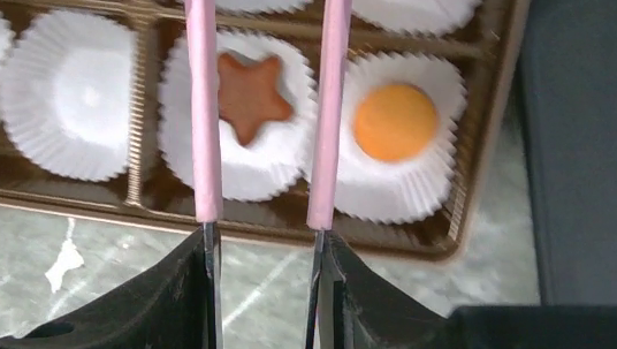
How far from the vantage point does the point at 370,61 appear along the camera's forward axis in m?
0.248

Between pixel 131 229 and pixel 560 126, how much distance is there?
0.822 feet

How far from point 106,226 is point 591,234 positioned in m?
0.283

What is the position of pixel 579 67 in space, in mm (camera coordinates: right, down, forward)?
(141, -56, 265)

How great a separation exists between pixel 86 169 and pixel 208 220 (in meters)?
0.175

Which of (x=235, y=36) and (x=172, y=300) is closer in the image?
(x=172, y=300)

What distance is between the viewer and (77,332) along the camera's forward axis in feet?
0.235

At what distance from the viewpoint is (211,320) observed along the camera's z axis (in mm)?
130

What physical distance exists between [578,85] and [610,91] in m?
0.017

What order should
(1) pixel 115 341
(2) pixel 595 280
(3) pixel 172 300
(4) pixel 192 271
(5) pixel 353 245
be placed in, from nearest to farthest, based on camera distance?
1. (1) pixel 115 341
2. (3) pixel 172 300
3. (4) pixel 192 271
4. (5) pixel 353 245
5. (2) pixel 595 280

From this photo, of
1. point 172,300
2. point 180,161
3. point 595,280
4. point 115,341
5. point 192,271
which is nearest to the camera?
point 115,341

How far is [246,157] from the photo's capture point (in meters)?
0.274

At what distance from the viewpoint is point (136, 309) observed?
8.5 cm

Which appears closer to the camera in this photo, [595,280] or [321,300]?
[321,300]

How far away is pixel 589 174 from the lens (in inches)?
11.03

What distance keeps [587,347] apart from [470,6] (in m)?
0.233

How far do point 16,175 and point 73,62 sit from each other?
0.068 meters

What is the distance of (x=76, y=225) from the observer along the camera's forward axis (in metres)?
0.297

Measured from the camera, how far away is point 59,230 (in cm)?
29.9

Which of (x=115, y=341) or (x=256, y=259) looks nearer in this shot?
(x=115, y=341)

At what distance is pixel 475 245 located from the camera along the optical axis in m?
0.294

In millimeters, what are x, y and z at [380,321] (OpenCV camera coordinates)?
(11, 23, 79)

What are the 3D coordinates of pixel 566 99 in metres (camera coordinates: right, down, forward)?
(0.137, -0.040, 0.270)
